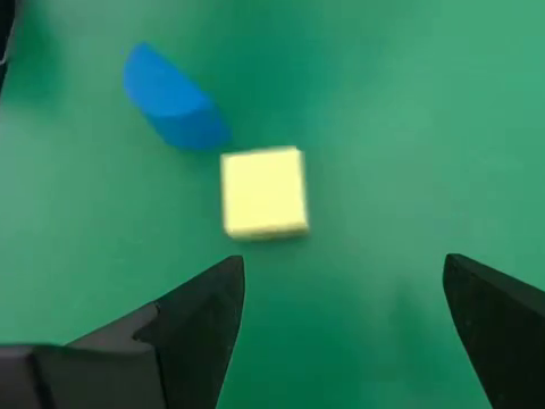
Query: How far must you still advance to be level with the blue half-round block in centimetres?
Result: Along the tool axis, the blue half-round block sits beyond the tool tip by 4.6 cm.
Query: Is the gripper going to be short of the yellow cube even after moving 2 cm in the direction it points? True or false?
Result: true
Query: Check the wrist cam and decide if the hand goes up or down to aim at the blue half-round block.
Result: To be aimed dead at the blue half-round block, I should move in my camera view up.
Query: Which way is the blue half-round block from the fingertips, left or right, and how far in centimetres?
Result: The side offset from the fingertips to the blue half-round block works out to 6.0 cm left.
